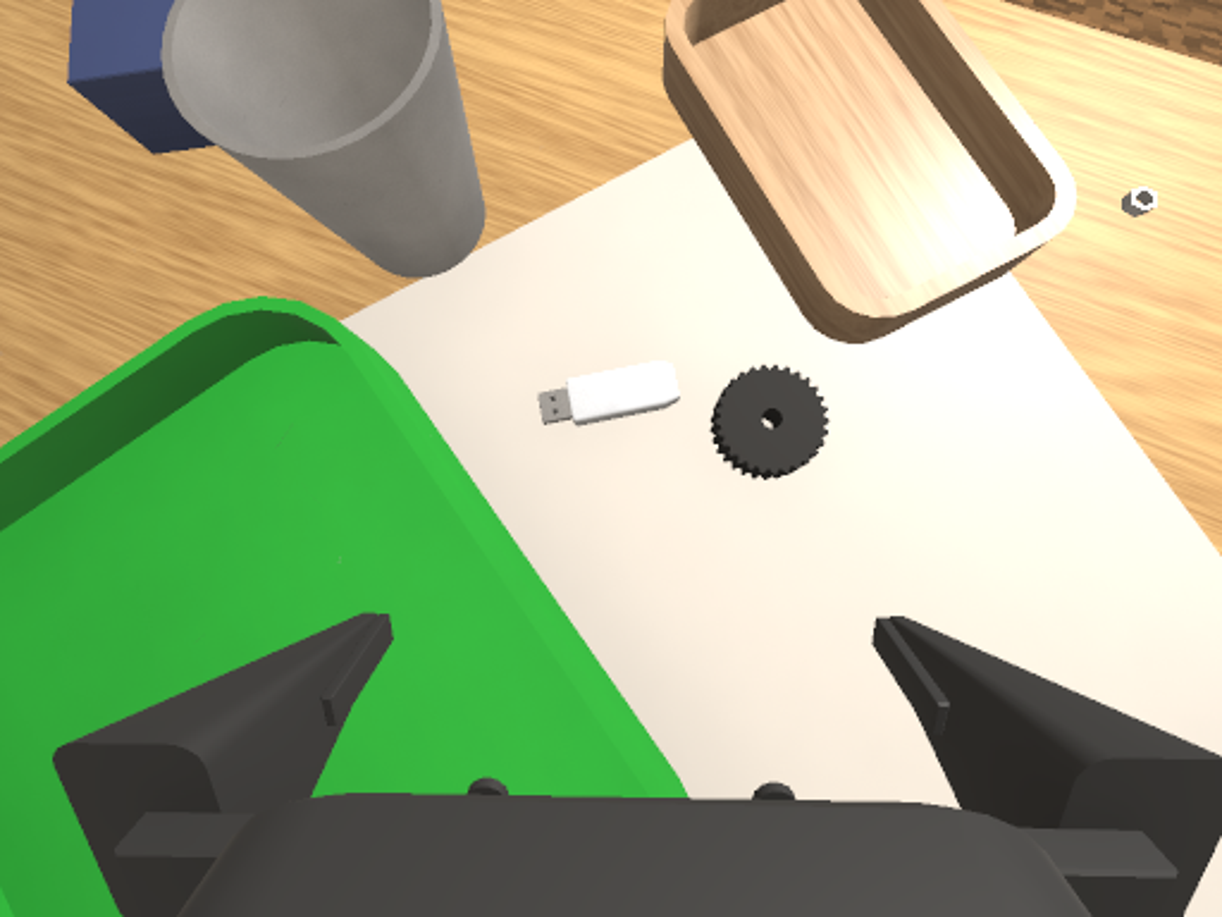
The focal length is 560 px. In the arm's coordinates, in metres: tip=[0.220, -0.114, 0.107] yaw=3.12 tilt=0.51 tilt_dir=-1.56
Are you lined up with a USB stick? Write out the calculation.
USB stick: pixel (612, 395)
Spot straight below the gripper: (633, 598)
Gap right in the image ≈ -0.009 m
Gap up in the image ≈ 0.077 m
Image right, in the arm's axes = (cos(yaw), sin(yaw)) = (cos(3.12), sin(3.12)) = (-1.000, 0.022)
Image up, in the arm's axes = (-sin(yaw), cos(yaw)) = (-0.022, -1.000)
Move = gap right · image right + gap up · image up = -0.009 · (-1.000, 0.022) + 0.077 · (-0.022, -1.000) = (0.007, -0.077) m
Target = tip + move = (0.220, -0.114) + (0.007, -0.077) = (0.227, -0.191) m
Length of the move = √(0.007² + (-0.077)²) = 0.077 m
Lined up (within 0.02 m)? 0.077 ≥ 0.02, so no
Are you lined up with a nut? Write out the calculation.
Nut: pixel (1134, 204)
Spot straight below the gripper: (633, 598)
Gap right in the image ≈ 0.202 m
Gap up in the image ≈ 0.156 m
Image right, in the arm's axes = (cos(yaw), sin(yaw)) = (cos(3.12), sin(3.12)) = (-1.000, 0.022)
Image up, in the arm's axes = (-sin(yaw), cos(yaw)) = (-0.022, -1.000)
Move = gap right · image right + gap up · image up = 0.202 · (-1.000, 0.022) + 0.156 · (-0.022, -1.000) = (-0.205, -0.152) m
Target = tip + move = (0.220, -0.114) + (-0.205, -0.152) = (0.015, -0.266) m
Length of the move = √((-0.205)² + (-0.152)²) = 0.255 m
Lined up (within 0.02 m)? 0.255 ≥ 0.02, so no
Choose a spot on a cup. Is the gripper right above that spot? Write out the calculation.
Cup: pixel (325, 94)
Spot straight below the gripper: (633, 598)
Gap right in the image ≈ -0.113 m
Gap up in the image ≈ 0.182 m
Image right, in the arm's axes = (cos(yaw), sin(yaw)) = (cos(3.12), sin(3.12)) = (-1.000, 0.022)
Image up, in the arm's axes = (-sin(yaw), cos(yaw)) = (-0.022, -1.000)
Move = gap right · image right + gap up · image up = -0.113 · (-1.000, 0.022) + 0.182 · (-0.022, -1.000) = (0.109, -0.184) m
Target = tip + move = (0.220, -0.114) + (0.109, -0.184) = (0.329, -0.298) m
Length of the move = √(0.109² + (-0.184)²) = 0.214 m
Lined up (within 0.02 m)? 0.214 ≥ 0.02, so no
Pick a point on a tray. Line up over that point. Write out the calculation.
Tray: pixel (261, 550)
Spot straight below the gripper: (633, 598)
Gap right in the image ≈ -0.145 m
Gap up in the image ≈ 0.017 m
Image right, in the arm's axes = (cos(yaw), sin(yaw)) = (cos(3.12), sin(3.12)) = (-1.000, 0.022)
Image up, in the arm's axes = (-sin(yaw), cos(yaw)) = (-0.022, -1.000)
Move = gap right · image right + gap up · image up = -0.145 · (-1.000, 0.022) + 0.017 · (-0.022, -1.000) = (0.145, -0.020) m
Target = tip + move = (0.220, -0.114) + (0.145, -0.020) = (0.365, -0.134) m
Length of the move = √(0.145² + (-0.020)²) = 0.146 m
Lined up before the move (within 0.02 m)? 0.146 ≥ 0.02, so no
